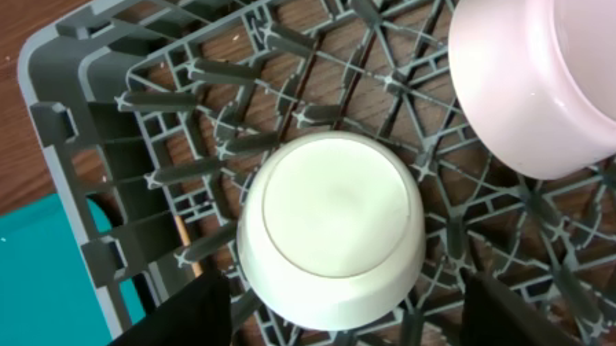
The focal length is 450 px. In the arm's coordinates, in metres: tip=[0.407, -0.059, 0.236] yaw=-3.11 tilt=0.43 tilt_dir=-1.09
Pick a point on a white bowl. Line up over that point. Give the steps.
White bowl: pixel (329, 238)
Spot straight below the gripper: (402, 181)
Gap right in the image ≈ -0.036 m
Gap up in the image ≈ -0.028 m
Image right, in the arm's axes = (cos(yaw), sin(yaw)) = (cos(-3.11), sin(-3.11)) = (-1.000, -0.032)
Image up, in the arm's axes = (-sin(yaw), cos(yaw)) = (0.032, -1.000)
Move = gap right × image right + gap up × image up = -0.036 × (-1.000, -0.032) + (-0.028) × (0.032, -1.000) = (0.035, 0.029) m
Target = tip + move = (0.407, -0.059) + (0.035, 0.029) = (0.442, -0.030) m
Distance to move = √(0.035² + 0.029²) = 0.045 m
Already lined up (within 0.02 m)? 0.045 ≥ 0.02, so no
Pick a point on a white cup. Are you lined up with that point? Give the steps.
White cup: pixel (556, 50)
Spot straight below the gripper: (402, 181)
Gap right in the image ≈ 0.069 m
Gap up in the image ≈ 0.066 m
Image right, in the arm's axes = (cos(yaw), sin(yaw)) = (cos(-3.11), sin(-3.11)) = (-1.000, -0.032)
Image up, in the arm's axes = (-sin(yaw), cos(yaw)) = (0.032, -1.000)
Move = gap right × image right + gap up × image up = 0.069 × (-1.000, -0.032) + 0.066 × (0.032, -1.000) = (-0.067, -0.068) m
Target = tip + move = (0.407, -0.059) + (-0.067, -0.068) = (0.340, -0.127) m
Distance to move = √((-0.067)² + (-0.068)²) = 0.095 m
Lined up (within 0.02 m)? 0.095 ≥ 0.02, so no
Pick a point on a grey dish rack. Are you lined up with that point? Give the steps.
Grey dish rack: pixel (311, 44)
Spot straight below the gripper: (402, 181)
Gap right in the image ≈ -0.069 m
Gap up in the image ≈ 0.086 m
Image right, in the arm's axes = (cos(yaw), sin(yaw)) = (cos(-3.11), sin(-3.11)) = (-1.000, -0.032)
Image up, in the arm's axes = (-sin(yaw), cos(yaw)) = (0.032, -1.000)
Move = gap right × image right + gap up × image up = -0.069 × (-1.000, -0.032) + 0.086 × (0.032, -1.000) = (0.072, -0.084) m
Target = tip + move = (0.407, -0.059) + (0.072, -0.084) = (0.479, -0.143) m
Distance to move = √(0.072² + (-0.084)²) = 0.111 m
Lined up (within 0.02 m)? 0.111 ≥ 0.02, so no
